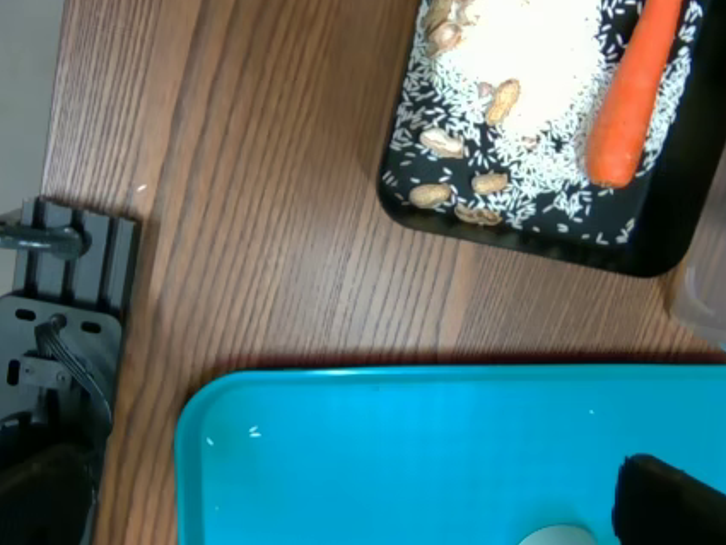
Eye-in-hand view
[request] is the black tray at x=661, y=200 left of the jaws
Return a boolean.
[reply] false
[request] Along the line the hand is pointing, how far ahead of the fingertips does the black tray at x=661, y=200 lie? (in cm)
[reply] 25.5 cm
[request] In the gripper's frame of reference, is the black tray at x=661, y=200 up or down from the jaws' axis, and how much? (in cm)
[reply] down: 3.3 cm
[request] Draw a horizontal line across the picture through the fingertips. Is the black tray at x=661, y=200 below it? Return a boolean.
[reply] false
